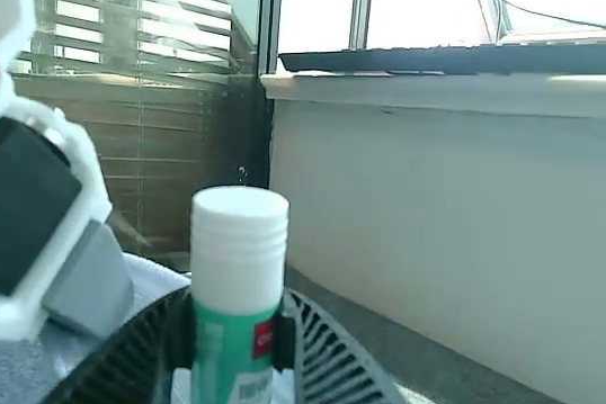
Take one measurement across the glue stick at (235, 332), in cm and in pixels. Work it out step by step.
Actual size ≈ 1.8 cm
Endpoints: (195, 331), (272, 333)
Apparent size = √((272 - 195)² + (333 - 331)²) = 77 px
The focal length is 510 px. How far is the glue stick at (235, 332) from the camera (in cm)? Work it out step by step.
Depth = focal length × actual size / apparent size = 510 × 1.8 / 77 = 11.9 cm
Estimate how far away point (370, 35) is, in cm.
77.7
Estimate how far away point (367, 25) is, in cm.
77.3
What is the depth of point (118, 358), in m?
0.098
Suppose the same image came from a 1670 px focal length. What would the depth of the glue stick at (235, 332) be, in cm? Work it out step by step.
Depth = focal length × actual size / apparent size = 1670 × 1.8 / 77 = 39.0 cm
